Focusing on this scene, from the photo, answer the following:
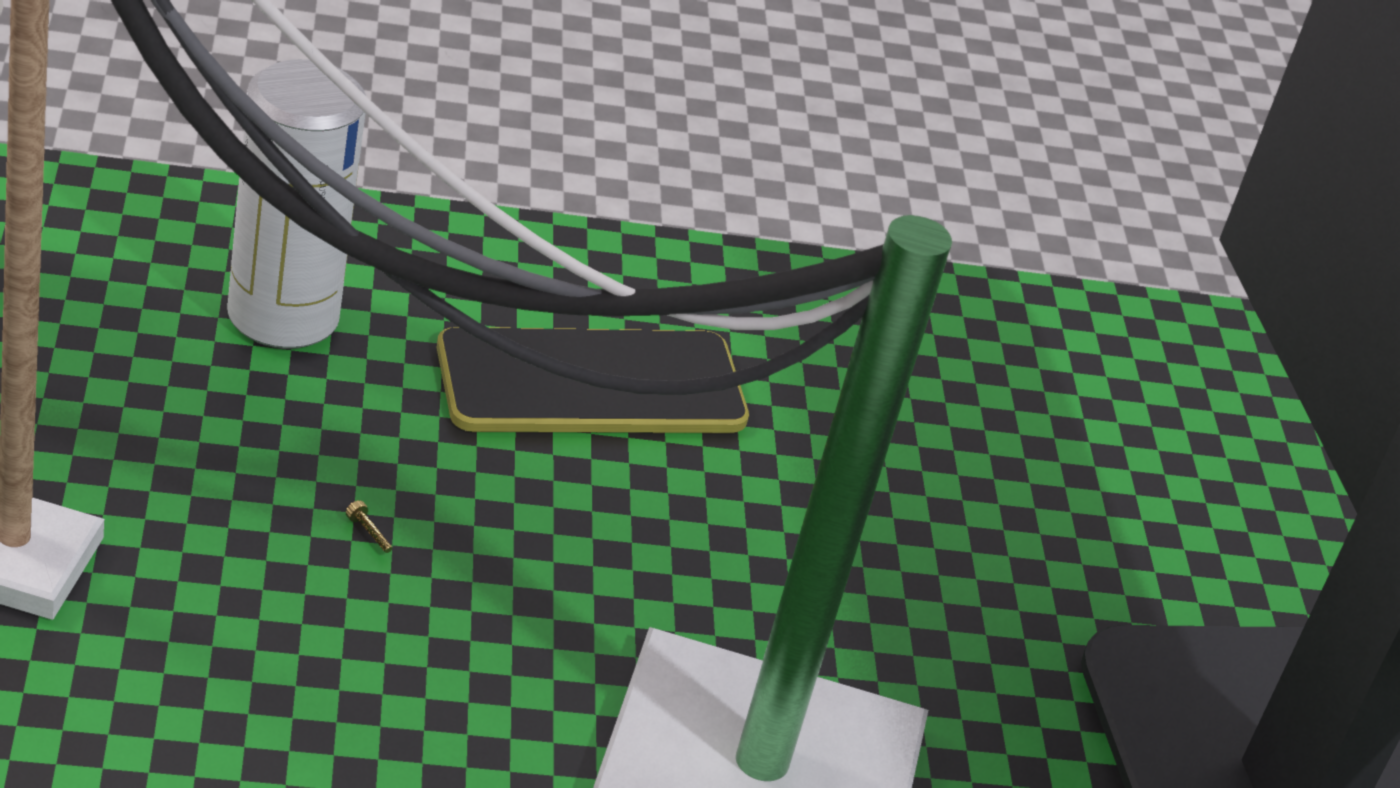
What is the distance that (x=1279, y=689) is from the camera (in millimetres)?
1112

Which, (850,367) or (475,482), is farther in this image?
(475,482)

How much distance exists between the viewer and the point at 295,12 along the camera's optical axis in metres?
2.830

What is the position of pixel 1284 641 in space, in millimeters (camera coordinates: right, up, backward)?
(267, -113, -1209)

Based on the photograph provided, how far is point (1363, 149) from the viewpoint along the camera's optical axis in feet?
3.646

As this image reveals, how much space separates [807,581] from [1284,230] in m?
0.315

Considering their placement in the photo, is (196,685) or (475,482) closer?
(196,685)

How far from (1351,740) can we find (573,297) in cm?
36.7

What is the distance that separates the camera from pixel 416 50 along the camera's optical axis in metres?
2.817

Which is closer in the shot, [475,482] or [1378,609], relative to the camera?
[1378,609]

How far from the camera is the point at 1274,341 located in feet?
3.888

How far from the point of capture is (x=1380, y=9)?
1.101 meters

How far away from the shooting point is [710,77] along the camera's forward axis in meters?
2.885

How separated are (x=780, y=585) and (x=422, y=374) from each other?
8.02 inches

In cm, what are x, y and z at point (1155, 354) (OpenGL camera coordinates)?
(23.7, 2.1, -137.5)

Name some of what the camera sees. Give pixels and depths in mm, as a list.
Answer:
- can (270,248): 1207 mm

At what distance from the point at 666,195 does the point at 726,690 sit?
1623 millimetres

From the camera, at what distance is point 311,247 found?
1.208m
